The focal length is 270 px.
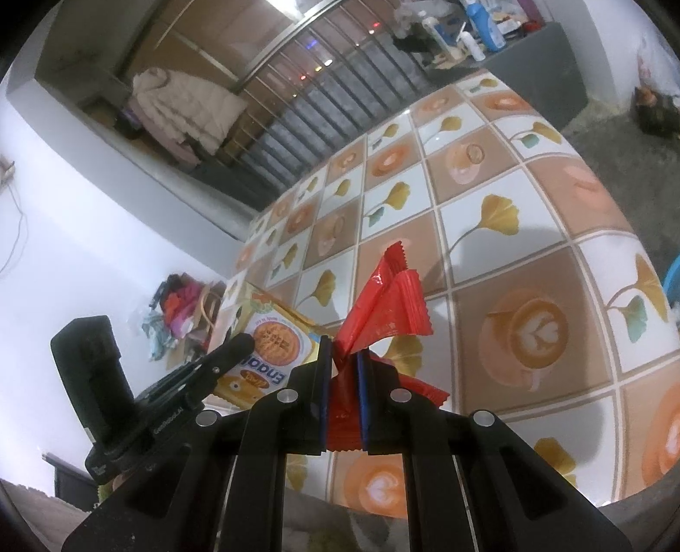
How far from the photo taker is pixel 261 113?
1994mm

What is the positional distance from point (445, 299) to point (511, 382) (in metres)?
0.084

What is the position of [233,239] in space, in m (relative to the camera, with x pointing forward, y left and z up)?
(1.544, 0.649, 0.222)

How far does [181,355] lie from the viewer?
1253mm

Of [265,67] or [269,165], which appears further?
[269,165]

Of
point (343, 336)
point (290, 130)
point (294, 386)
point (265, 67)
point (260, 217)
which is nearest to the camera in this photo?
point (294, 386)

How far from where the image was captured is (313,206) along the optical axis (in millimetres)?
478

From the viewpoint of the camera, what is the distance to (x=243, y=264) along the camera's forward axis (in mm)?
586

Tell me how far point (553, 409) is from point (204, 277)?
1.542 metres

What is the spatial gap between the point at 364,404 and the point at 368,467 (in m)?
0.120

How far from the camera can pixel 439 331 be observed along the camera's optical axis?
0.600ft

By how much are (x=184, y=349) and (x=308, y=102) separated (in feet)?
6.861

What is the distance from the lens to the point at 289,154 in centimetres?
234.8

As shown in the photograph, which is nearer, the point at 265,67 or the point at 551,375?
the point at 551,375

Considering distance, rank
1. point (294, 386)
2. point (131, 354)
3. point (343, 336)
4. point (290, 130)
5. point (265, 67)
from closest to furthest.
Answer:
1. point (294, 386)
2. point (343, 336)
3. point (131, 354)
4. point (265, 67)
5. point (290, 130)

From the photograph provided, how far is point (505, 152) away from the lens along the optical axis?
213mm

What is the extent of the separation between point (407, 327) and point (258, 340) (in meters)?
0.143

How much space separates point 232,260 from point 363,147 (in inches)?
48.02

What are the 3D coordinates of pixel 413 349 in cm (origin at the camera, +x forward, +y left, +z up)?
(19.0, -5.5, -5.5)

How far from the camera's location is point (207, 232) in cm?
139.9

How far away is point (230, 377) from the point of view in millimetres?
200

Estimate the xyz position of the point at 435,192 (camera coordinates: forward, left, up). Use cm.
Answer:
(26.4, -10.1, 8.9)

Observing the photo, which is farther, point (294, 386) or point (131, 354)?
point (131, 354)
